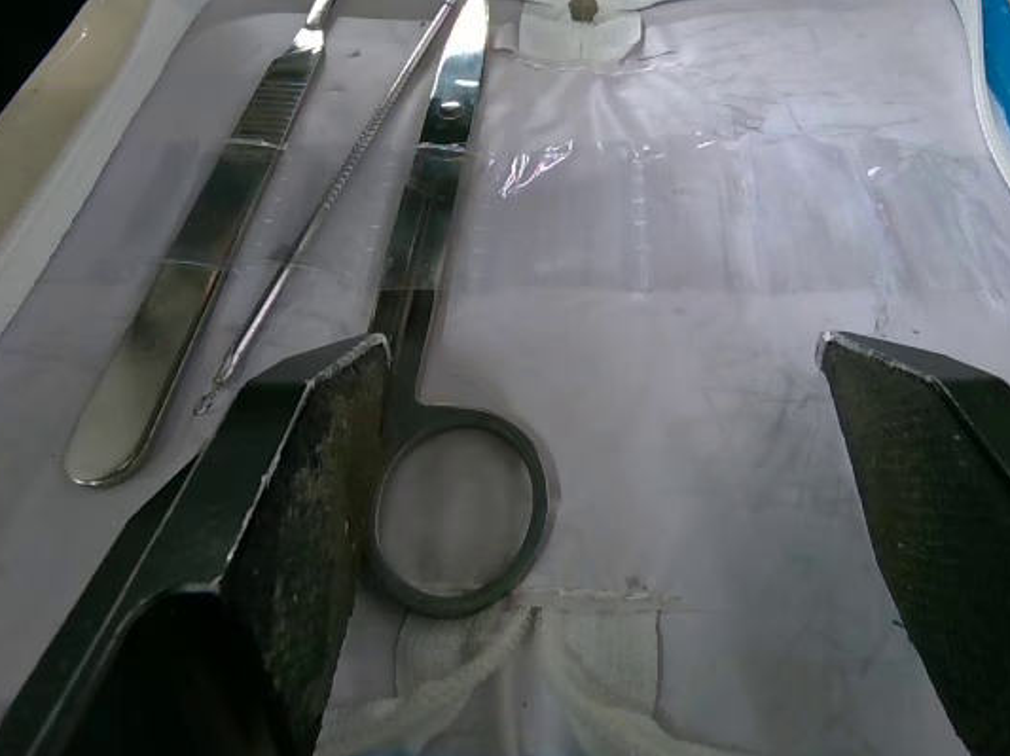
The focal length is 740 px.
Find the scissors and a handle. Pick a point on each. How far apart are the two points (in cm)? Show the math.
Scissors: pixel (406, 306), depth ≈ 10.1 cm
Handle: pixel (427, 421), depth ≈ 9.0 cm
Offset in the image plane ≈ 1.5 cm
Depth offset = 10.1 − 9.0 = 1.1 cm
Total distance = √(offset in the image plane² + depth offset²) = √(1.5² + 1.1²) = 1.9 cm
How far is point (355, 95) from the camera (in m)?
0.130
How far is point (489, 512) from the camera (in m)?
0.084
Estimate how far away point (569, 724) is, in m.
0.069
